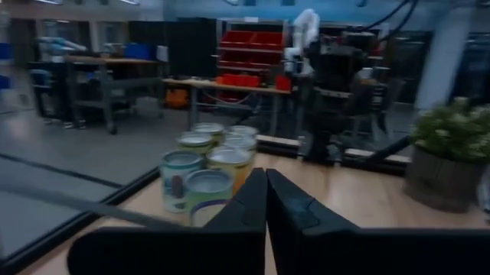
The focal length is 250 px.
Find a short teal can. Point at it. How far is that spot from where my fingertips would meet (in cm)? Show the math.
Where the fingertips would meet: at (269, 183), depth ≈ 11.0 cm
Short teal can: at (182, 161), depth ≈ 38.5 cm
Forward = object depth - fingertip depth = 38.5 - 11.0 = 27.5 cm
Right of the fingertips ≈ -10.9 cm
Down from the fingertips ≈ 1.5 cm
Straight-line distance = √(forward² + right² + down²) = √(27.5² + (-10.9)² + 1.5²) = 29.6 cm
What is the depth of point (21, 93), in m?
4.58
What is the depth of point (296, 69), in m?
2.64
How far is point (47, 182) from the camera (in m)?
2.16
